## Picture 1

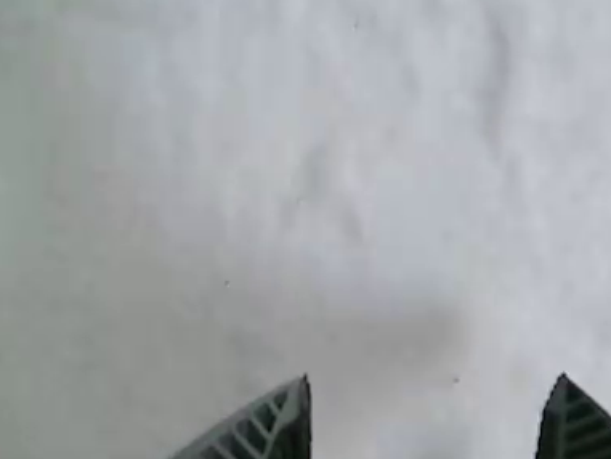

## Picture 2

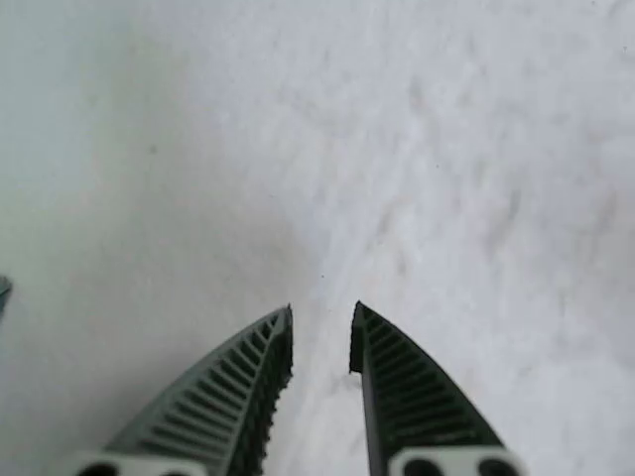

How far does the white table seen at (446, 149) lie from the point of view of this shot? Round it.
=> ~7 inches
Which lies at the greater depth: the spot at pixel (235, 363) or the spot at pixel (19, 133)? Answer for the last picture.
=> the spot at pixel (19, 133)
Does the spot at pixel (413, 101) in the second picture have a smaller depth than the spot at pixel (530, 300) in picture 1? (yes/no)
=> no
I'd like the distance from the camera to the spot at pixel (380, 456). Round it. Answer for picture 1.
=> ~6 inches
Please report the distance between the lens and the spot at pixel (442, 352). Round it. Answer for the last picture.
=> ~6 inches
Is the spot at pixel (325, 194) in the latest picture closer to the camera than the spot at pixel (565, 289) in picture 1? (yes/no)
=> no
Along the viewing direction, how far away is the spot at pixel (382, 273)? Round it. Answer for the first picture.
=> ~6 inches
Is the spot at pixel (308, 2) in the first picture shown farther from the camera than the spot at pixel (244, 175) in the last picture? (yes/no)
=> no
